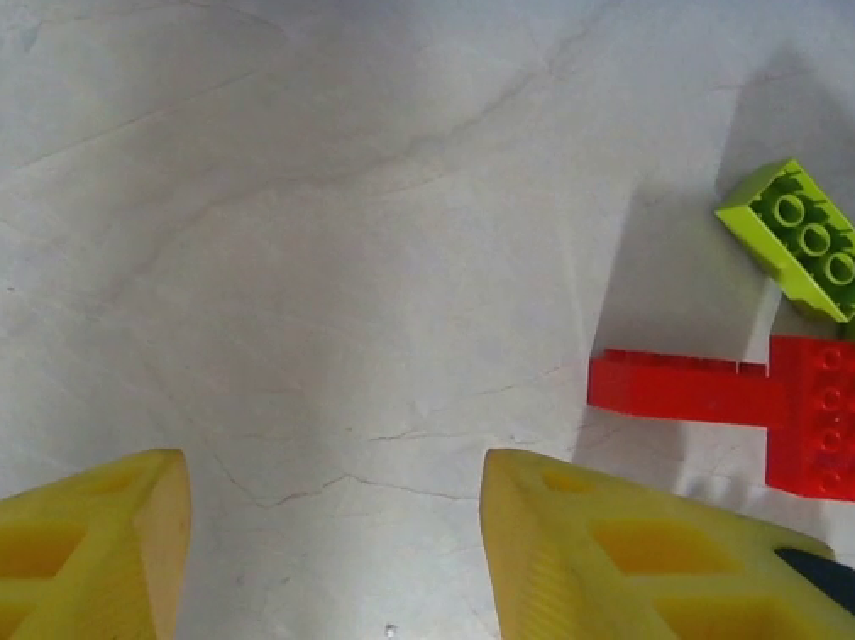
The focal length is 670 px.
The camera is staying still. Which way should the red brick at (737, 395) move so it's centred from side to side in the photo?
Left
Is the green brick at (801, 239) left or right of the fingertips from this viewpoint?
Right
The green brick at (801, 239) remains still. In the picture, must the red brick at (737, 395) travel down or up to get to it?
Up
